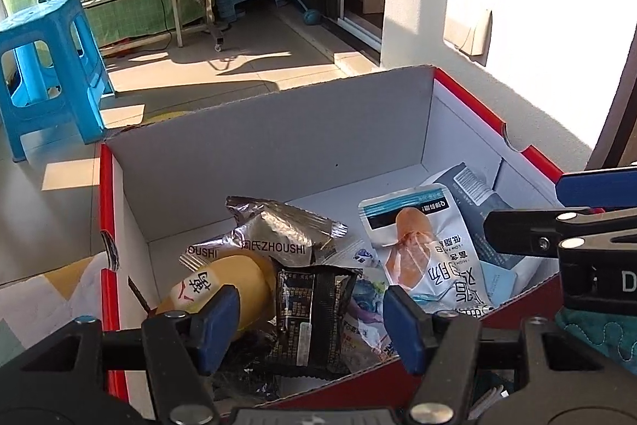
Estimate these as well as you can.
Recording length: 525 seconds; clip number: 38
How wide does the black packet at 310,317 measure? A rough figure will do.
38 millimeters.
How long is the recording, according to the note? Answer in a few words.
525 seconds
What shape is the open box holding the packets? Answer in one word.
Rectangular
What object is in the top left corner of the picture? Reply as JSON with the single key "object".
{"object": "stool"}
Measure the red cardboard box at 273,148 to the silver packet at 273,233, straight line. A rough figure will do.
75 millimeters.
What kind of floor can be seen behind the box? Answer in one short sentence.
It is a tiled floor with sunlight and shadows on it.
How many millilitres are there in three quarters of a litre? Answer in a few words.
750 millilitres
